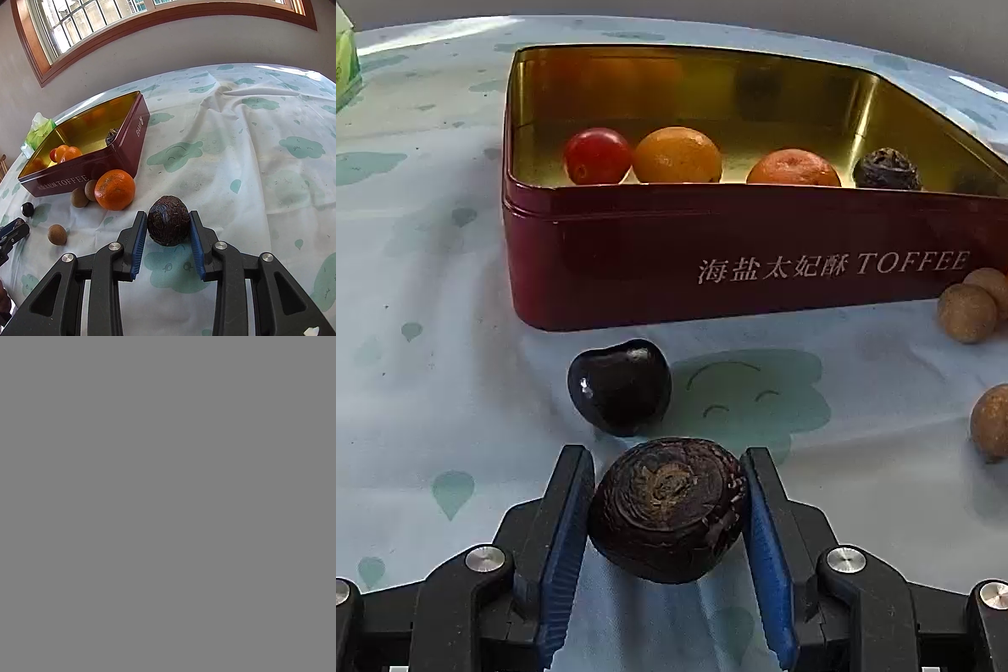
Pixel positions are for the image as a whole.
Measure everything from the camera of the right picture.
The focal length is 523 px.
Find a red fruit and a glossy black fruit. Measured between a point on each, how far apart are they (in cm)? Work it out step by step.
Red fruit: at (598, 155), depth ≈ 21.8 cm
Glossy black fruit: at (621, 385), depth ≈ 13.3 cm
Gap across the image ≈ 9.0 cm
Depth gap = 21.8 − 13.3 = 8.5 cm
Straight-line distance = √(gap across the image² + depth gap²) = √(9.0² + 8.5²) = 12.4 cm
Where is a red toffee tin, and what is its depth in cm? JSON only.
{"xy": [771, 260], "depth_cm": 16.9}
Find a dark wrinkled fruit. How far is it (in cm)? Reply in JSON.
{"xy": [888, 172], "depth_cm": 24.6}
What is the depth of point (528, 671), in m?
0.067
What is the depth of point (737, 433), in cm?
14.6
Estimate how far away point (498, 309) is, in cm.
17.3
